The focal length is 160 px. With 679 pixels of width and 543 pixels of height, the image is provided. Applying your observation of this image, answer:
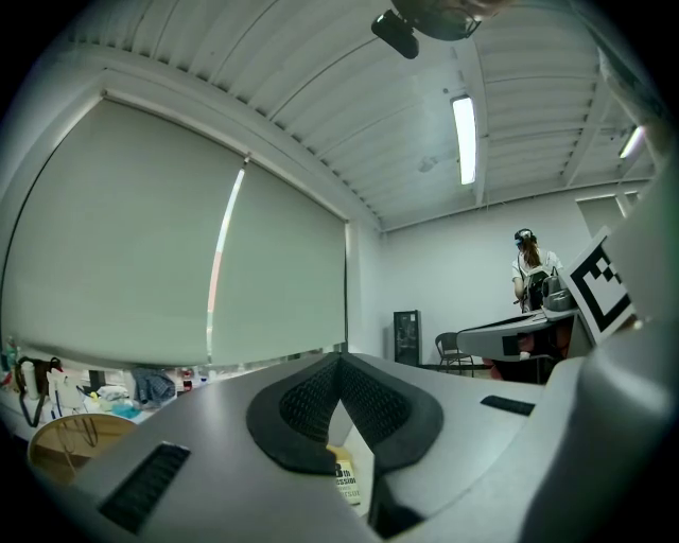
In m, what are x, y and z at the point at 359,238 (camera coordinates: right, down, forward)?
(0.375, -0.515, 2.388)

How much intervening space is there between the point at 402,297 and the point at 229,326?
8.492 feet

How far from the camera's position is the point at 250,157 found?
4.265 feet

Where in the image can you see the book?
(346, 483)

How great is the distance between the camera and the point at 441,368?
2.056m

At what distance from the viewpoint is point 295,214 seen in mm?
1728

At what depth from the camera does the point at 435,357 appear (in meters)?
2.178

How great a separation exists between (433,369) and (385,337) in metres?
0.972

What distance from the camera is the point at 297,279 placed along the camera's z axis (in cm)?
164.0

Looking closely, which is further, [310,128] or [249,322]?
[310,128]

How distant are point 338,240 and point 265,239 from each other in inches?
46.80

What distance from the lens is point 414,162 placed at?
5.535ft

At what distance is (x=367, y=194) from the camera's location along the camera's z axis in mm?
2367

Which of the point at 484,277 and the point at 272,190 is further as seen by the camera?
the point at 484,277

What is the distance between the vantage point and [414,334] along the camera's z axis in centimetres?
213.0

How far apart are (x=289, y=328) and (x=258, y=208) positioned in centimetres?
117.6

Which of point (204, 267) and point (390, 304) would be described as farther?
point (390, 304)

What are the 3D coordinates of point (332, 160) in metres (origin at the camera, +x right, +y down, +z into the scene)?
(-0.022, -1.394, 1.771)
